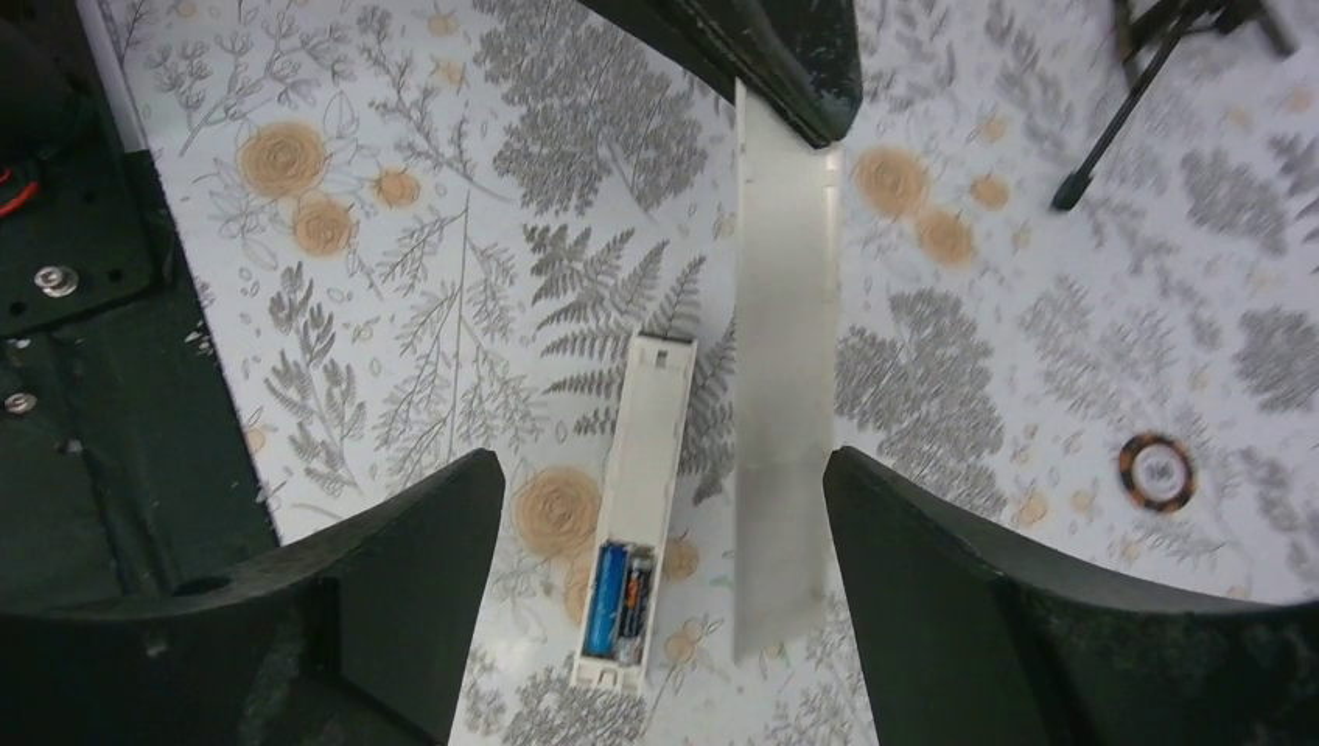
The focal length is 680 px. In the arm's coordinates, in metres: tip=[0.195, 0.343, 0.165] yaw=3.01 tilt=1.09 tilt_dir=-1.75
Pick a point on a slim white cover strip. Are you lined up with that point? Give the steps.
Slim white cover strip: at (784, 311)
Spot straight below the gripper: (639, 494)
Offset right in the picture ≈ 0.028 m
Offset up in the picture ≈ 0.033 m
Picture right, in the arm's axes = (cos(yaw), sin(yaw)) = (cos(3.01), sin(3.01)) = (-0.991, 0.131)
Picture up, in the arm's axes = (-sin(yaw), cos(yaw)) = (-0.131, -0.991)
Move = offset right · picture right + offset up · picture up = 0.028 · (-0.991, 0.131) + 0.033 · (-0.131, -0.991) = (-0.032, -0.029) m
Target = tip + move = (0.195, 0.343) + (-0.032, -0.029) = (0.163, 0.314) m
Distance to move = √((-0.032)² + (-0.029)²) = 0.043 m
Lined up (within 0.02 m)? 0.043 ≥ 0.02, so no
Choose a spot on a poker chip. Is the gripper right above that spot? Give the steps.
Poker chip: at (1156, 470)
Spot straight below the gripper: (639, 494)
Offset right in the picture ≈ 0.259 m
Offset up in the picture ≈ 0.012 m
Picture right, in the arm's axes = (cos(yaw), sin(yaw)) = (cos(3.01), sin(3.01)) = (-0.991, 0.131)
Picture up, in the arm's axes = (-sin(yaw), cos(yaw)) = (-0.131, -0.991)
Move = offset right · picture right + offset up · picture up = 0.259 · (-0.991, 0.131) + 0.012 · (-0.131, -0.991) = (-0.258, 0.022) m
Target = tip + move = (0.195, 0.343) + (-0.258, 0.022) = (-0.063, 0.365) m
Distance to move = √((-0.258)² + 0.022²) = 0.259 m
Lined up (within 0.02 m)? 0.259 ≥ 0.02, so no
